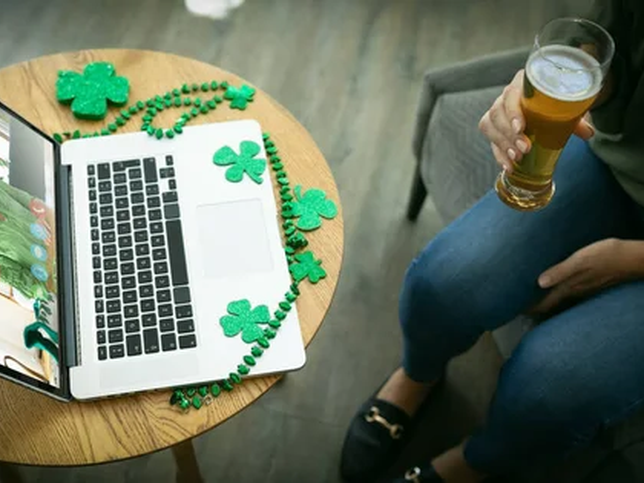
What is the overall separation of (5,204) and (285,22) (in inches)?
52.2

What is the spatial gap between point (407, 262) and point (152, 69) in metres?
0.77

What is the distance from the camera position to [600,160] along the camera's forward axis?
1238 millimetres

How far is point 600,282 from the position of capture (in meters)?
1.17

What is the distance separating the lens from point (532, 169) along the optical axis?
41.7 inches

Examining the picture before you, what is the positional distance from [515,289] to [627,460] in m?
0.57

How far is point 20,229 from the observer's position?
1.02 m

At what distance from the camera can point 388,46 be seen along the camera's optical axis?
2.15 metres

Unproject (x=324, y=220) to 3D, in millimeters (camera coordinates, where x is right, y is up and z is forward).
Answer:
(3, 33, 1176)

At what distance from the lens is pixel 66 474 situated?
1.46m

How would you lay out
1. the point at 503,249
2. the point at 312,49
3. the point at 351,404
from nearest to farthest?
the point at 503,249, the point at 351,404, the point at 312,49

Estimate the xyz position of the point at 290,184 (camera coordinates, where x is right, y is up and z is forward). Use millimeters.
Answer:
(-50, 89, 1199)

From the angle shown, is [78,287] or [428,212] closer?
[78,287]

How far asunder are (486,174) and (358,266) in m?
0.47

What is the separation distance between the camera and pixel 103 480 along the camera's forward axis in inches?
57.8

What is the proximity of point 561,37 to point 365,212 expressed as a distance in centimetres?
90

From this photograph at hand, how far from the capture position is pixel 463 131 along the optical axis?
4.71 feet

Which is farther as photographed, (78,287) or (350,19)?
(350,19)

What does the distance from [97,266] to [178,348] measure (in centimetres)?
19

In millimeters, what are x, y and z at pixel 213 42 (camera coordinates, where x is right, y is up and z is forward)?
(-301, 555, 2112)

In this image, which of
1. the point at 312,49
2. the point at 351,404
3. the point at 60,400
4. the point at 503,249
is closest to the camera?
the point at 60,400

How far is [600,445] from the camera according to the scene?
126cm
